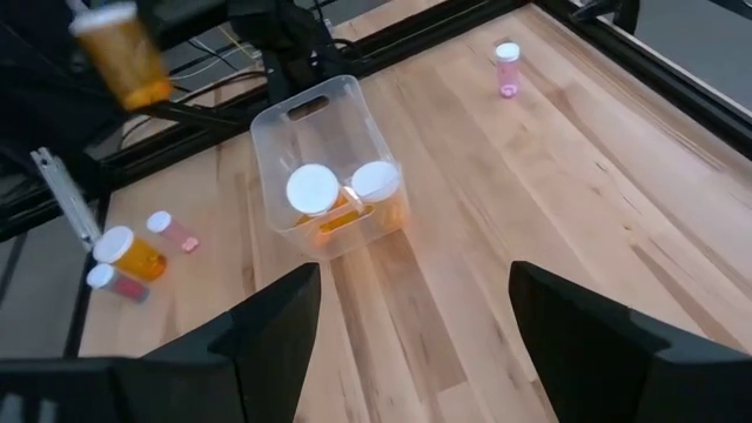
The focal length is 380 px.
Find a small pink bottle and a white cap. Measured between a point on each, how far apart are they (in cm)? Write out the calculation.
Small pink bottle: pixel (508, 51), depth ≈ 44.1 cm
White cap: pixel (311, 182), depth ≈ 33.1 cm
Difference in the image plane ≈ 26.3 cm
Depth difference = 44.1 - 33.1 = 11.0 cm
Total distance = √(difference in the image plane² + depth difference²) = √(26.3² + 11.0²) = 28.5 cm
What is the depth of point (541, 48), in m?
0.516
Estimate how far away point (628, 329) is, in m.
0.065
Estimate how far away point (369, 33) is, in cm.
65.2
